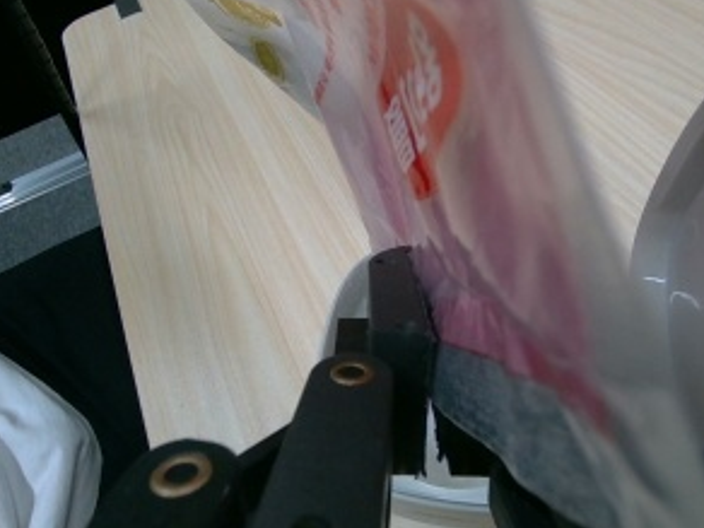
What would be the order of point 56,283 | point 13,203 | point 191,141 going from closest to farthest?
point 191,141 < point 56,283 < point 13,203

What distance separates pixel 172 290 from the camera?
0.993 feet

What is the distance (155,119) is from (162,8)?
0.156 m

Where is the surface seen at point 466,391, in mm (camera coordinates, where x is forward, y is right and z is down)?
(80, 18, 20)

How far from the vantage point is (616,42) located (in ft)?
1.125

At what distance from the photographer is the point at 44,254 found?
1.525 ft

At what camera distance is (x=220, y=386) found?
0.869 ft

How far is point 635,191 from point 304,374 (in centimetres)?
20.1

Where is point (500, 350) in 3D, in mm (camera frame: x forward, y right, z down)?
(75, 22, 13)

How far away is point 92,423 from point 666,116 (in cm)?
41.7

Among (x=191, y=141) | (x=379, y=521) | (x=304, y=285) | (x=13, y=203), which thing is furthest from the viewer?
(x=13, y=203)

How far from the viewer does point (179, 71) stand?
0.419m

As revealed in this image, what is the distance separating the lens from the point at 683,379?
0.102m

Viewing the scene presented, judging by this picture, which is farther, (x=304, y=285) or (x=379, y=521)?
(x=304, y=285)

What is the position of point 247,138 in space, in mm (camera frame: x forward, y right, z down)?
(360, -71, -86)

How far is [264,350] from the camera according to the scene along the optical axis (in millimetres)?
270

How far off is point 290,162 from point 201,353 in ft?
0.440

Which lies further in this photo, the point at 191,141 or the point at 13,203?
the point at 13,203

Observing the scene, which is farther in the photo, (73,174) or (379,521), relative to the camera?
(73,174)

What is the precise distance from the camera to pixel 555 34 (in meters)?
0.357

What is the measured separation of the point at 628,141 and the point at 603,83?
0.171 feet

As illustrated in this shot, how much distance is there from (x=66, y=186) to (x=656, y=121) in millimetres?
1322

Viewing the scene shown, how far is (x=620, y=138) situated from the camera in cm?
29.9
